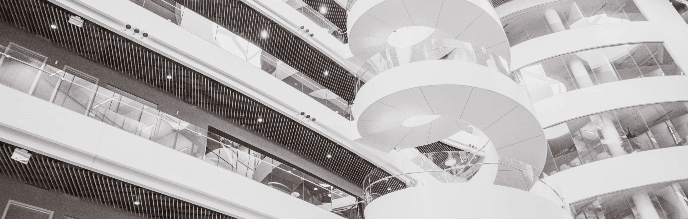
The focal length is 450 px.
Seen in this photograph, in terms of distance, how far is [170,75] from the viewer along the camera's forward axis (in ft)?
33.7

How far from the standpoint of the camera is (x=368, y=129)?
9.58 metres

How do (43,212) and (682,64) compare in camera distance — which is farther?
(682,64)

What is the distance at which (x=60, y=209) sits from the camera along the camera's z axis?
7621 mm

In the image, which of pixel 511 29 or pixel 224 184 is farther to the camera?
pixel 511 29

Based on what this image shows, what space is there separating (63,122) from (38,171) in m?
0.93

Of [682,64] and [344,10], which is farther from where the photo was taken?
[344,10]

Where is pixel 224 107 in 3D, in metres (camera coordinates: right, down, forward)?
(-3.02, -0.05, 11.26)

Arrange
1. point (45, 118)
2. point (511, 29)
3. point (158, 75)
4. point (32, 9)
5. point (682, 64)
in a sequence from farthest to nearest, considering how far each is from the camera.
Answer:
point (511, 29)
point (682, 64)
point (158, 75)
point (32, 9)
point (45, 118)

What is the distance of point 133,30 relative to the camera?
29.9 feet

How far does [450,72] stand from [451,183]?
6.67 feet

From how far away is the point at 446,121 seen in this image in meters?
10.4

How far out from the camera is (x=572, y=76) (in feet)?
45.4

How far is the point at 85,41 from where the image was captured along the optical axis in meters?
9.11

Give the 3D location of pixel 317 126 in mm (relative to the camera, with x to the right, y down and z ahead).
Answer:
(-704, 457, 11977)

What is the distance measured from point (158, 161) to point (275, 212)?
2.83m

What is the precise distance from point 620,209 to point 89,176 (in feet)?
40.4

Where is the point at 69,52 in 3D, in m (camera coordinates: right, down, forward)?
(-5.63, -1.17, 9.17)

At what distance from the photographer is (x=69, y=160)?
715 centimetres

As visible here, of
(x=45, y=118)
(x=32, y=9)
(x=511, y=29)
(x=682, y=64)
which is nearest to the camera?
(x=45, y=118)

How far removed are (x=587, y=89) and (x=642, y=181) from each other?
3.12 metres

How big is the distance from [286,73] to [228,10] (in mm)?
2456

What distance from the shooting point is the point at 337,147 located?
12633 millimetres
